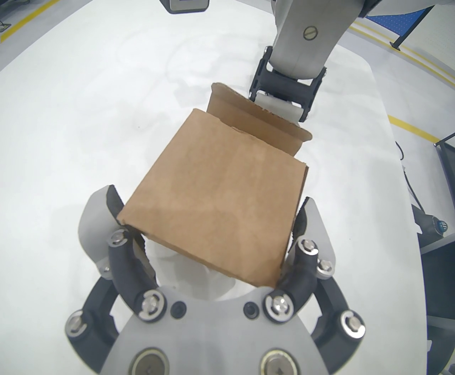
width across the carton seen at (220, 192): 9.2 cm
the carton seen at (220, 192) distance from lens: 10.2 cm
